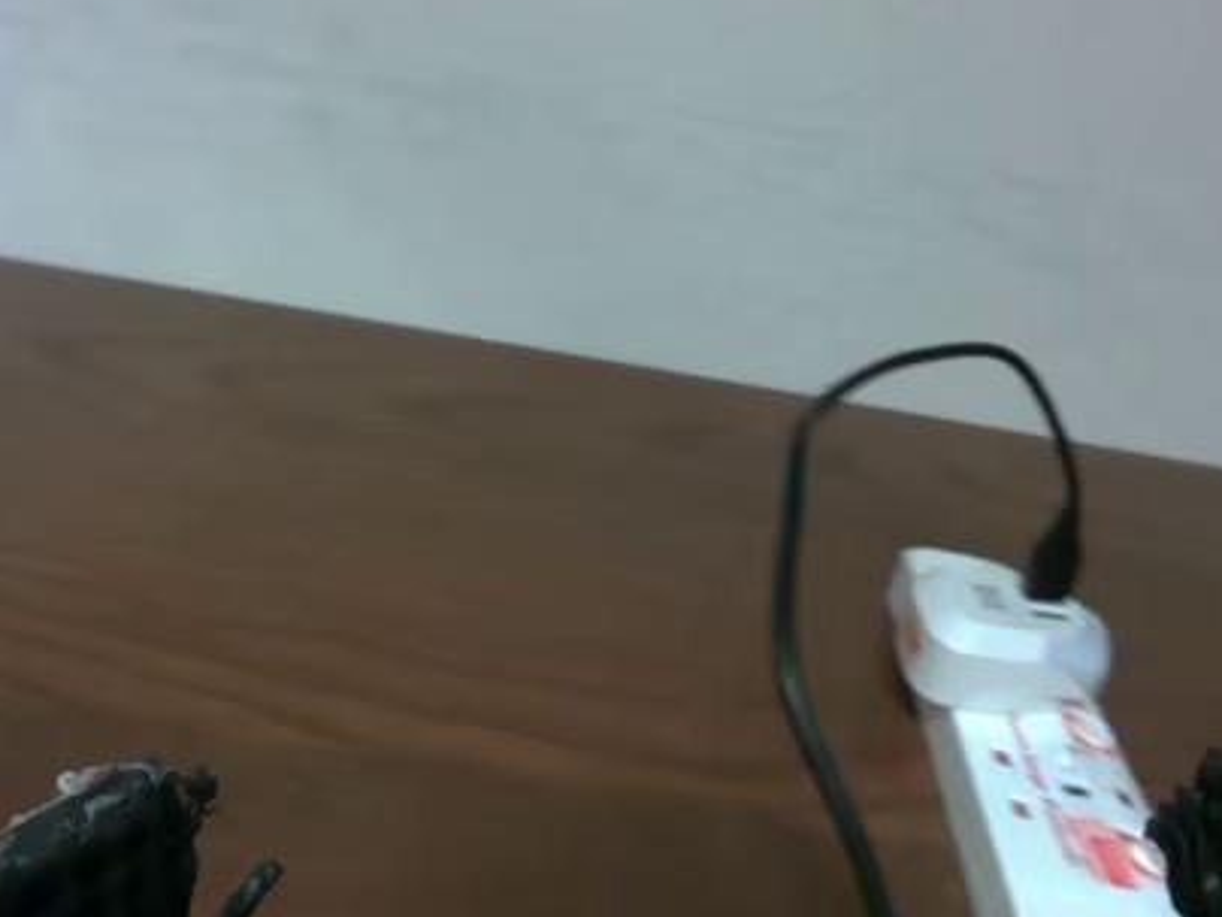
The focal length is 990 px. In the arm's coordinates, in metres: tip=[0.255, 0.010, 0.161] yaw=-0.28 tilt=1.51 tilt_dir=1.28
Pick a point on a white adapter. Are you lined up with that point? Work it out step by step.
White adapter: pixel (999, 652)
Going straight down, the gripper lands: below the picture
Offset right in the picture ≈ 0.129 m
Offset up in the picture ≈ 0.205 m
Picture right, in the arm's axes = (cos(yaw), sin(yaw)) = (cos(-0.28), sin(-0.28)) = (0.961, -0.276)
Picture up, in the arm's axes = (-sin(yaw), cos(yaw)) = (0.276, 0.961)
Move = offset right × picture right + offset up × picture up = 0.129 × (0.961, -0.276) + 0.205 × (0.276, 0.961) = (0.181, 0.161) m
Goal = tip + move = (0.255, 0.010) + (0.181, 0.161) = (0.436, 0.171) m
Distance to move = √(0.181² + 0.161²) = 0.242 m
Lined up (within 0.02 m)? 0.242 ≥ 0.02, so no
